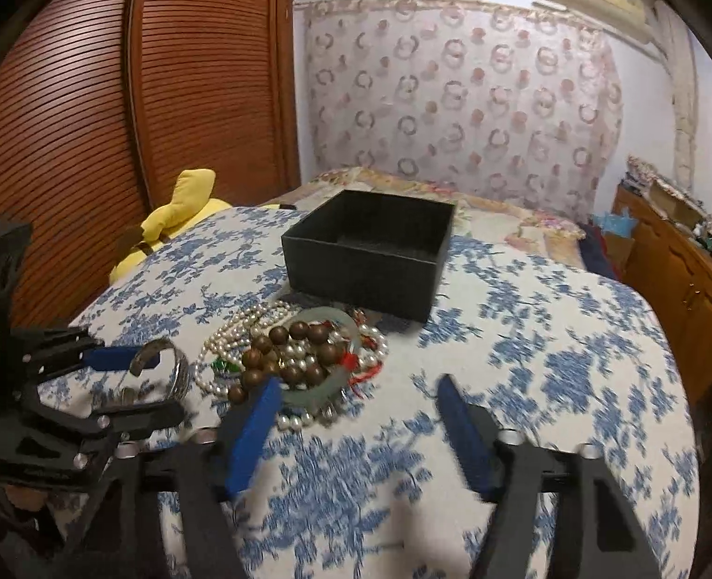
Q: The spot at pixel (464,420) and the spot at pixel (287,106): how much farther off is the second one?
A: approximately 113.3 cm
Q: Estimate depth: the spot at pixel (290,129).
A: approximately 134.7 cm
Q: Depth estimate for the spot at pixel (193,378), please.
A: approximately 18.5 cm
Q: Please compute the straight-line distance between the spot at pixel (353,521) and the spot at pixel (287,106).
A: approximately 155.5 cm
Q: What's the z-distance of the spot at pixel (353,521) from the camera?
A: approximately 11.1 cm
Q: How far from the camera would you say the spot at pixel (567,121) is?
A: approximately 126.9 cm
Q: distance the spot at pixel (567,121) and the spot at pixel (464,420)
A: approximately 214.4 cm
